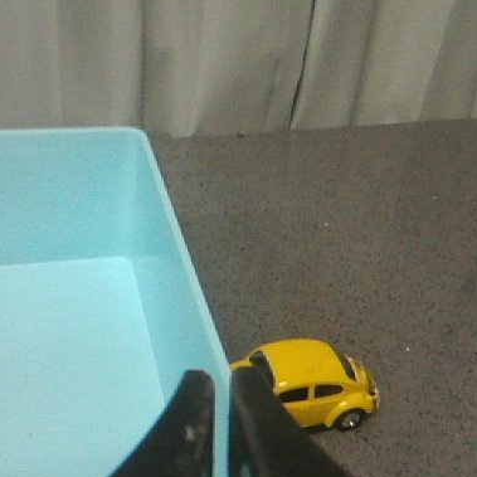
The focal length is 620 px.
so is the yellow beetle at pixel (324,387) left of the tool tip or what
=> no
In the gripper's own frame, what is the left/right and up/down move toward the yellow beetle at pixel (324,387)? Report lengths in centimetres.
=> It's 6.1 cm right and 11.1 cm down in the gripper's frame.
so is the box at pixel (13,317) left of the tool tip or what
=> yes
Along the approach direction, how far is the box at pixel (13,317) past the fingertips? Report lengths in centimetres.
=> Something like 28.0 cm.
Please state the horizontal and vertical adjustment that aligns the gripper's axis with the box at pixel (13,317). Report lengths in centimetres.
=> To line the gripper up with the box at pixel (13,317) in its own frame, it should move 13.3 cm left and 10.5 cm down.
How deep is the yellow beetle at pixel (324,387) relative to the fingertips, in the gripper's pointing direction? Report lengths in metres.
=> 0.201 m in the pointing direction.
